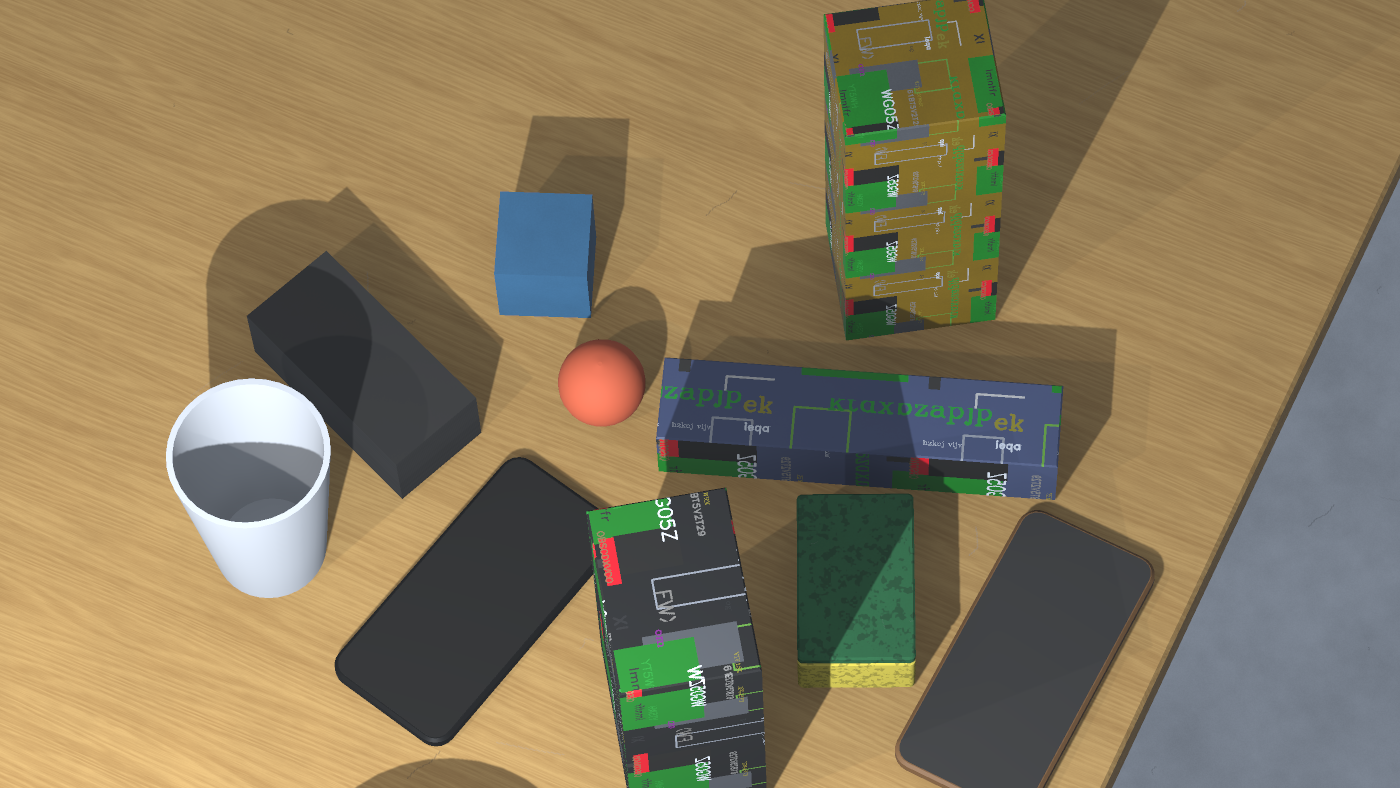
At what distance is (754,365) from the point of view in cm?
260.3

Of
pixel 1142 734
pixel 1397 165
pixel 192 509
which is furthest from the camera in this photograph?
pixel 1142 734

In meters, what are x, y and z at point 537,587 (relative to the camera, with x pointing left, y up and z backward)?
(0.078, -0.093, -2.590)

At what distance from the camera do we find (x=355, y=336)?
2.615 m

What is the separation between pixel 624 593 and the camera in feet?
7.945

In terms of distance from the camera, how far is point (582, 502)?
2608 mm

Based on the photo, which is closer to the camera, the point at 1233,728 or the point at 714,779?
the point at 714,779

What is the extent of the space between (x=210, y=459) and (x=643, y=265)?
0.251m

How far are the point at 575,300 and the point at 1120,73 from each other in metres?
0.305

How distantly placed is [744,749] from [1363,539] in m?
1.022

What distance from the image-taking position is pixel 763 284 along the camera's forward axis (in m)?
2.666

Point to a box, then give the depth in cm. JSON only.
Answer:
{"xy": [859, 428], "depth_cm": 258.7}

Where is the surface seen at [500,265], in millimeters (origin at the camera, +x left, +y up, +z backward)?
(97, 63, -2623)

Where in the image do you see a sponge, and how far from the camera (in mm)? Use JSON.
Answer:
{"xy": [855, 590], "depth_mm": 2553}

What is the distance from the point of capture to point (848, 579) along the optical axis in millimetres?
2556

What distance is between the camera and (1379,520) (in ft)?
11.246

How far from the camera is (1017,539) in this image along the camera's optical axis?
8.511 ft

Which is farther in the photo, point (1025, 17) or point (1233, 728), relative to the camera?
point (1233, 728)

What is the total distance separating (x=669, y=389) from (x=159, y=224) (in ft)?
0.931
